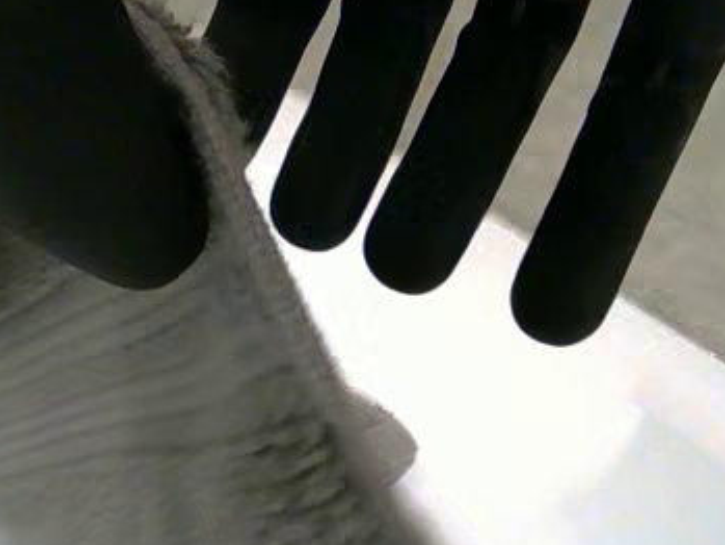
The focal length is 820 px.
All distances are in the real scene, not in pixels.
Q: Please determine how far apart the spot at 703,471 and the spot at 366,73 are. Reply in plain English.
A: Close to 42.6 centimetres.
Q: Estimate depth: the spot at 507,46. Reply in plain English.
A: Its depth is about 13.4 centimetres.
Q: I'm checking: the spot at 370,402 further than 22 centimetres from the camera? Answer yes or no.
A: yes
